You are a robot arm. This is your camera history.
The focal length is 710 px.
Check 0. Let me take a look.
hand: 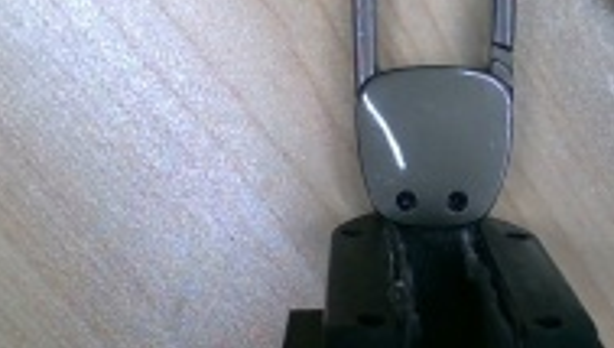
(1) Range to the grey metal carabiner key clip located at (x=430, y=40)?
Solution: 4 inches.
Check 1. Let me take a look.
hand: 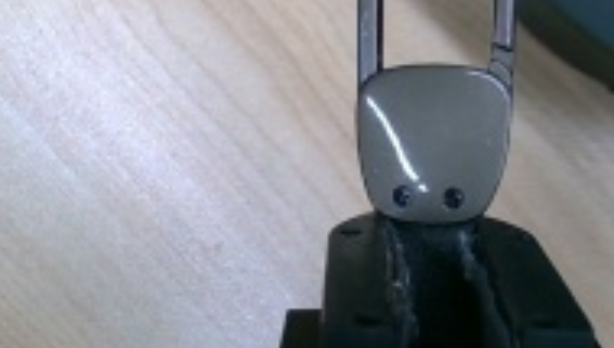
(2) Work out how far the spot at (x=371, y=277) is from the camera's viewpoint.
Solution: 3 inches.
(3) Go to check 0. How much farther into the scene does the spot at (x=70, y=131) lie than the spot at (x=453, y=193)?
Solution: 1 inch.
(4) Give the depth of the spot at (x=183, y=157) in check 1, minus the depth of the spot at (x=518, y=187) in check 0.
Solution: 3 inches.
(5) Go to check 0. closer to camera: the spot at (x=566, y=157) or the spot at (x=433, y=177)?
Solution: The spot at (x=433, y=177).
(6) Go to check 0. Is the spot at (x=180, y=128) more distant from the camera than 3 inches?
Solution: Yes.
